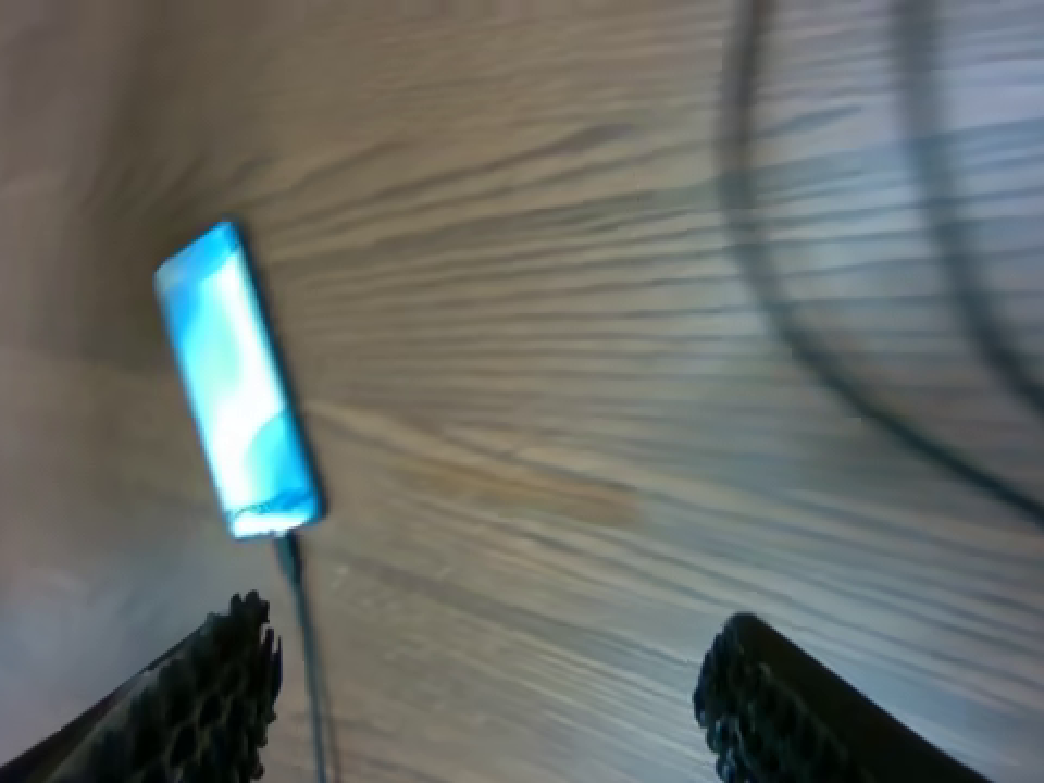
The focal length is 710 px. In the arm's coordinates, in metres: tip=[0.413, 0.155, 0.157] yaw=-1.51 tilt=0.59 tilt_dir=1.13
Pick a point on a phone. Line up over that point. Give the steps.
Phone: pixel (205, 292)
Going straight down, the gripper lands at: (764, 425)
Error right in the image ~ -0.283 m
Error up in the image ~ 0.041 m
Image right, in the arm's axes = (cos(yaw), sin(yaw)) = (cos(-1.51), sin(-1.51)) = (0.061, -0.998)
Image up, in the arm's axes = (-sin(yaw), cos(yaw)) = (0.998, 0.061)
Move = error right * image right + error up * image up = -0.283 * (0.061, -0.998) + 0.041 * (0.998, 0.061) = (0.024, 0.285) m
New position = tip + move = (0.413, 0.155) + (0.024, 0.285) = (0.437, 0.440) m
Distance to move = sqrt(0.024**2 + 0.285**2) = 0.286 m
Lined up before the move (within 0.02 m)? 0.286 >= 0.02, so no
